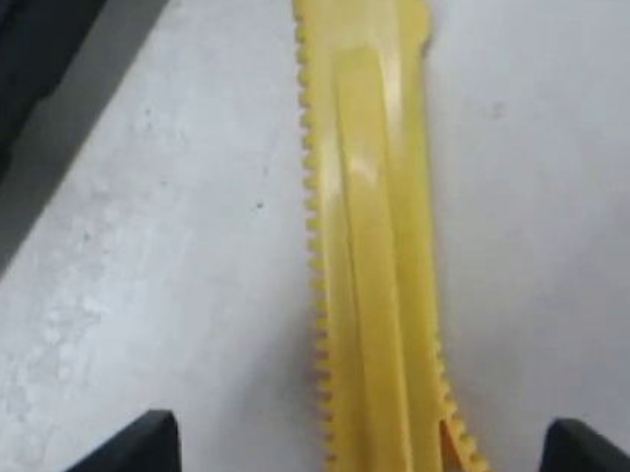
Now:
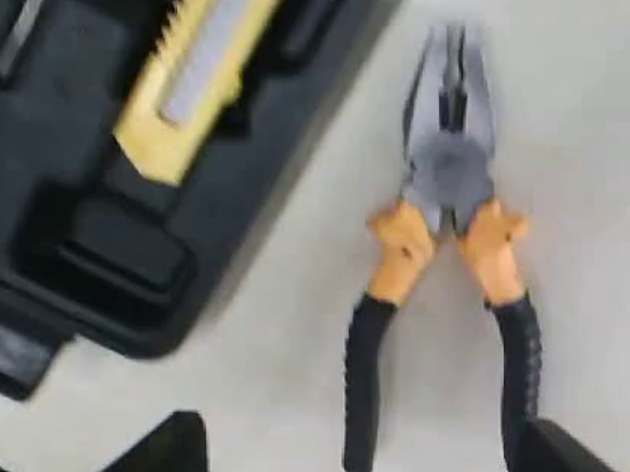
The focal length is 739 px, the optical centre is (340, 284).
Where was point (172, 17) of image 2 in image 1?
out of view
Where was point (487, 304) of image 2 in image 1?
out of view
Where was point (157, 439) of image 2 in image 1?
on the gripper
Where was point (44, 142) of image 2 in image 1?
out of view
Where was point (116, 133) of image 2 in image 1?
out of view
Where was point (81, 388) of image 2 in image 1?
out of view
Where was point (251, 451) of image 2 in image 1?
out of view
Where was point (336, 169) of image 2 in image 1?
out of view
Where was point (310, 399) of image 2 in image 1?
out of view
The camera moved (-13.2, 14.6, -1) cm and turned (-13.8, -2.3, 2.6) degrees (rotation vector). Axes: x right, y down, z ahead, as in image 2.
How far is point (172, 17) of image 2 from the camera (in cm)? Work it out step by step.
In image 1: out of view, so can't triangulate
Depth ≈ 20.3 cm
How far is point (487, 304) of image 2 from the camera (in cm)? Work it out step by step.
In image 1: out of view, so can't triangulate
Depth ≈ 23.0 cm
